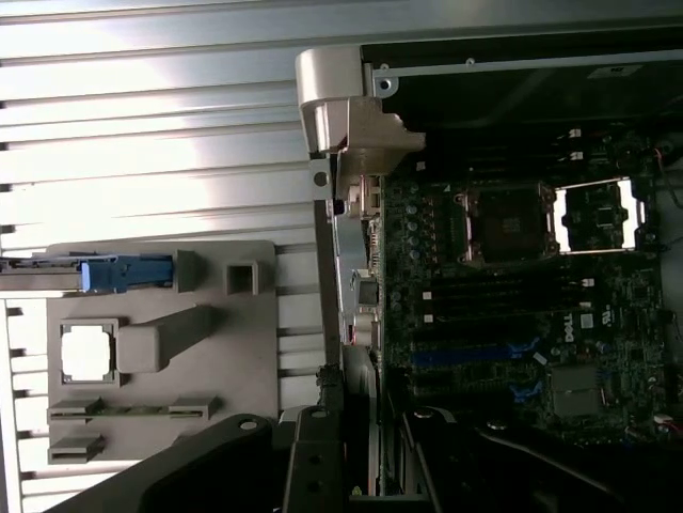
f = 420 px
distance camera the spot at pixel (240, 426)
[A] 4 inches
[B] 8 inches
A

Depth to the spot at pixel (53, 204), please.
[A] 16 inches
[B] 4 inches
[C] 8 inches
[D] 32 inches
A

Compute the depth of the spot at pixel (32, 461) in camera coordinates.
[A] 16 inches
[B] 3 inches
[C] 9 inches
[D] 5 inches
A

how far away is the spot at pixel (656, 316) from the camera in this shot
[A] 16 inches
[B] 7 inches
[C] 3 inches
A

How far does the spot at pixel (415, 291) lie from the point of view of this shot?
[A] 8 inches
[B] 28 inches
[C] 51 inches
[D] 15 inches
D

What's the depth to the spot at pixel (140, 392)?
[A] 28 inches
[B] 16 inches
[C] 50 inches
B

